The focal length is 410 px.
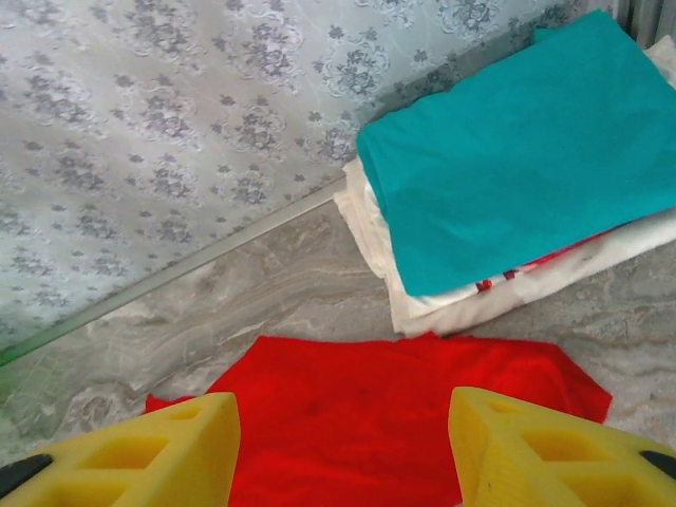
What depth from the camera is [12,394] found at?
58.5 centimetres

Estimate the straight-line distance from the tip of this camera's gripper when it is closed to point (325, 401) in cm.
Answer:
27.4

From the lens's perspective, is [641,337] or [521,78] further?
[521,78]

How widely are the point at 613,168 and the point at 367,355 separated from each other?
23.3 centimetres

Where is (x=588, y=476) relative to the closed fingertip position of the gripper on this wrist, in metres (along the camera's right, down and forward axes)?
(0.035, -0.004, -0.035)

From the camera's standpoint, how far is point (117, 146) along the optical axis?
0.40 m

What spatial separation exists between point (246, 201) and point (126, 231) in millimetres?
151

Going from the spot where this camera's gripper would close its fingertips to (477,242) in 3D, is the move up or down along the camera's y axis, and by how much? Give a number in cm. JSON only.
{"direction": "up", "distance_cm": 4.4}

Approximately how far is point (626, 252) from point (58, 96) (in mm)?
468

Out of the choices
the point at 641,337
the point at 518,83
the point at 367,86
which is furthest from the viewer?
the point at 367,86

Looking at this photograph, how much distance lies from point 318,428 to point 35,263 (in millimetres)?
419

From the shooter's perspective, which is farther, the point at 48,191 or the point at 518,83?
the point at 48,191

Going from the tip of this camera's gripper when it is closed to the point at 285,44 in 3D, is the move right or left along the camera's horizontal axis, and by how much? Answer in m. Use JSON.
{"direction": "left", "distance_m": 0.047}

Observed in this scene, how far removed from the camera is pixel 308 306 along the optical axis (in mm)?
421

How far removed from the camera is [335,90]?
15.53 inches

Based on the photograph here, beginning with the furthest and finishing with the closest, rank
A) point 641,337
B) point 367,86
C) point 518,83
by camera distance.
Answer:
1. point 367,86
2. point 518,83
3. point 641,337

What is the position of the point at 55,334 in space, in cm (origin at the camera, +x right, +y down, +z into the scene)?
(-41.8, 11.8, 60.2)

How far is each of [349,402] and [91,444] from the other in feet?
0.96

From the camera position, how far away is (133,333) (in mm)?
523

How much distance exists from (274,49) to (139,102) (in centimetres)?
12.9

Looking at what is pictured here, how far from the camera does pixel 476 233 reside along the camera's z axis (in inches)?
12.54

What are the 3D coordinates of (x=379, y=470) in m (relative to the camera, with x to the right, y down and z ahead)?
(0.030, 0.162, 0.307)

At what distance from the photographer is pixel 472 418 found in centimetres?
7.9

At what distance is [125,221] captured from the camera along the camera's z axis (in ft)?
1.58

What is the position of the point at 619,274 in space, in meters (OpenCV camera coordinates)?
(0.211, 0.015, 0.307)

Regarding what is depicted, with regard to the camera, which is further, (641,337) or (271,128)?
(271,128)

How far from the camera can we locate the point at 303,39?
347 mm
